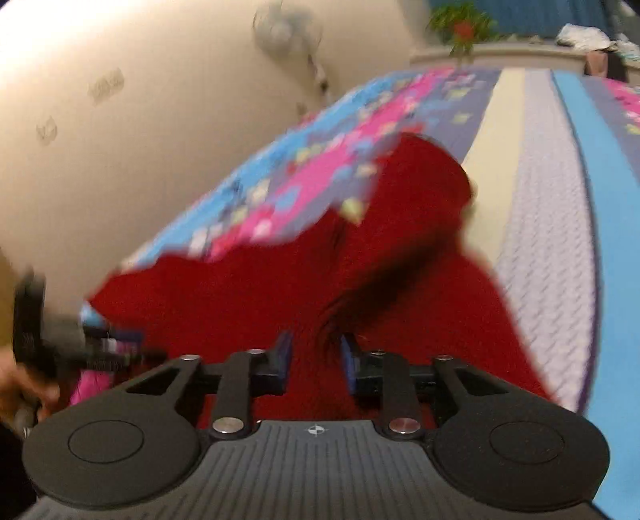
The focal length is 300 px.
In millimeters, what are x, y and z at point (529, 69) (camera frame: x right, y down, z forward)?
(767, -714, 690)

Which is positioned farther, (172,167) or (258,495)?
(172,167)

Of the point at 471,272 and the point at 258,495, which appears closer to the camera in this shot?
the point at 258,495

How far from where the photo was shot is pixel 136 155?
1.218 meters

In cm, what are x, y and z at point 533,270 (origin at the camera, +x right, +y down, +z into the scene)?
(19.8, 0.2, 22.2)

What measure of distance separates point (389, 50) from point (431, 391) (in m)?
1.938

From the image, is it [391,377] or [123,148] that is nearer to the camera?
[391,377]

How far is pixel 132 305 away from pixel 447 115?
28.00 inches

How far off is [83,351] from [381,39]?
195.9 cm

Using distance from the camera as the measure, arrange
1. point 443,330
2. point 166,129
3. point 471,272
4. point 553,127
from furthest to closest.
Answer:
point 166,129, point 553,127, point 471,272, point 443,330

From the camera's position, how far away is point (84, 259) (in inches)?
45.20

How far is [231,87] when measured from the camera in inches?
58.09

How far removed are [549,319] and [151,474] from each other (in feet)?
0.854

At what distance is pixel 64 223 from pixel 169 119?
750mm

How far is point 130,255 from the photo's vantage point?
4.324 feet

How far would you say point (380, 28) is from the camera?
1329 mm

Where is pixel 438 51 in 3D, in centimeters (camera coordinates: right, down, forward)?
(68.1, -121.4, 125.3)

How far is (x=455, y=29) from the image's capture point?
47.03 inches

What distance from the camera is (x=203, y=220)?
0.568 meters

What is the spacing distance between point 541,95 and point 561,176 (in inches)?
17.51

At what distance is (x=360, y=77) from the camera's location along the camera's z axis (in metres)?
1.630

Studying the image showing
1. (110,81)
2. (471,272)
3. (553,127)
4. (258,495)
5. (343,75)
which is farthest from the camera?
(343,75)

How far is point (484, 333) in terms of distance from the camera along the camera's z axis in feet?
0.550
